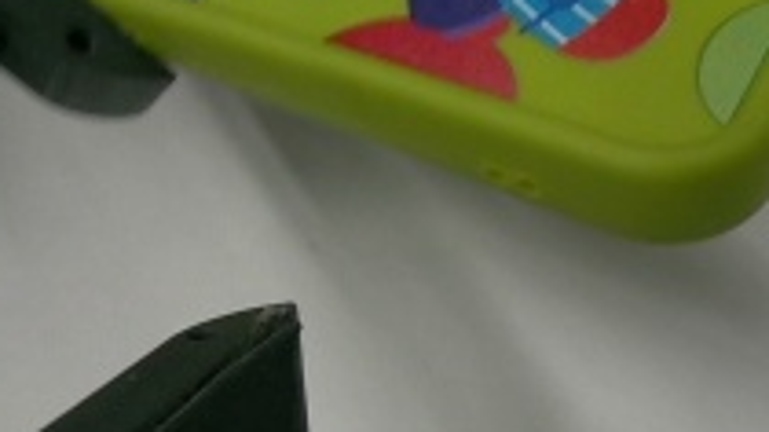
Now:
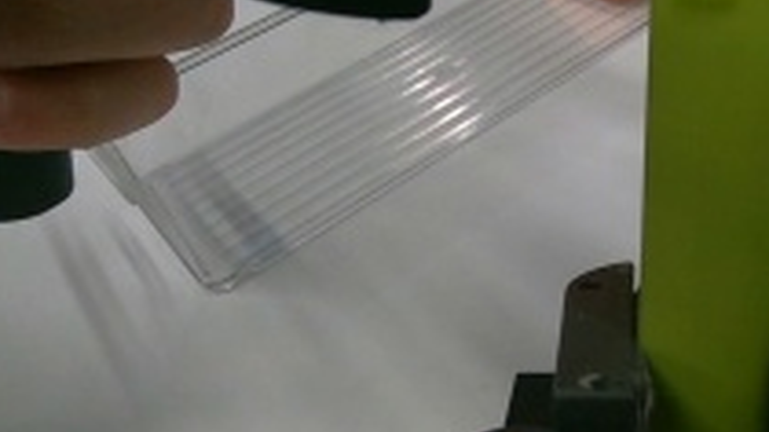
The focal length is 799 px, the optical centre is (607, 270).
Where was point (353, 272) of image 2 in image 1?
out of view
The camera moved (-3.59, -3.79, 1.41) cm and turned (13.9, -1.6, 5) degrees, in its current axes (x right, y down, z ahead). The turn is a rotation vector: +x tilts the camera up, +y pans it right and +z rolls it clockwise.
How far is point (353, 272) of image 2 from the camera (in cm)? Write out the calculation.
In image 1: out of view, so can't triangulate
Depth ≈ 26.2 cm
